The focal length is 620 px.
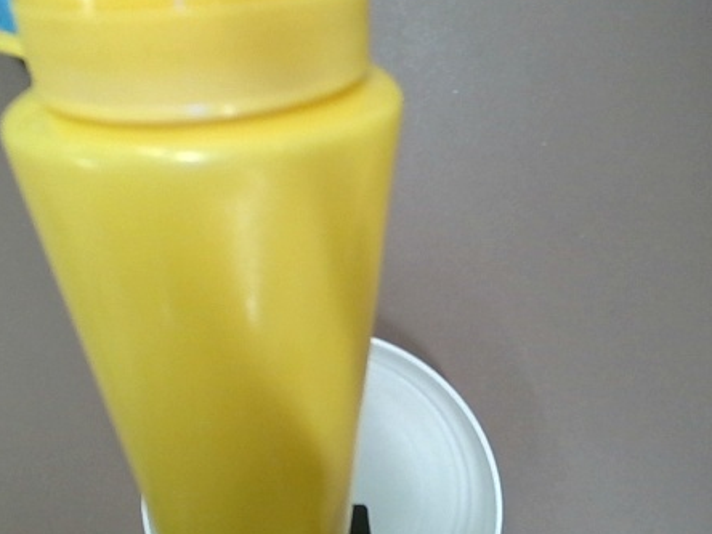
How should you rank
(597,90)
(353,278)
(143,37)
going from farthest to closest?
1. (597,90)
2. (353,278)
3. (143,37)

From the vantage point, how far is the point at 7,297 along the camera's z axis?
0.348m

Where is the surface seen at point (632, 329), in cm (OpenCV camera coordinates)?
(15.0, 3.4, 34.0)

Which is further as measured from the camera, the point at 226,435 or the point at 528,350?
the point at 528,350

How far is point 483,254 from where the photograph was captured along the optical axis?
0.341 metres

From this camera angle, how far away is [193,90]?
67 mm

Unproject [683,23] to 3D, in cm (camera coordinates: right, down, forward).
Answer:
(16.8, -12.5, 33.4)

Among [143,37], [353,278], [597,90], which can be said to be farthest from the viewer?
[597,90]

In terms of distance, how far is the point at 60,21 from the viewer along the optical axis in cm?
6.5

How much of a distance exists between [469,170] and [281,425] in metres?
0.276

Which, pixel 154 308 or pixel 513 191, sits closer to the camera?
pixel 154 308

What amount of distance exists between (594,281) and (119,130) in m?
0.313

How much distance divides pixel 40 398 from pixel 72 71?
0.337m

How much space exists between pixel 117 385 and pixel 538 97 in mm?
304

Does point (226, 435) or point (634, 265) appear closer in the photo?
point (226, 435)

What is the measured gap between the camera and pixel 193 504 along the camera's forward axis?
8.6 centimetres

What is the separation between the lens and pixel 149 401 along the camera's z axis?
81 millimetres

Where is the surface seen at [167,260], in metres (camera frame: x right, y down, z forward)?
(-0.022, -0.001, 0.071)

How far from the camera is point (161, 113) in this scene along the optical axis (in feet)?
0.220

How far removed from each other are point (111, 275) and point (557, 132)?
30.6 centimetres

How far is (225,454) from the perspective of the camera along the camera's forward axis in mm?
83

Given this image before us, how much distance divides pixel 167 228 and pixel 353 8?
0.229 feet

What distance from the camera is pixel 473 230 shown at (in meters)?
0.341
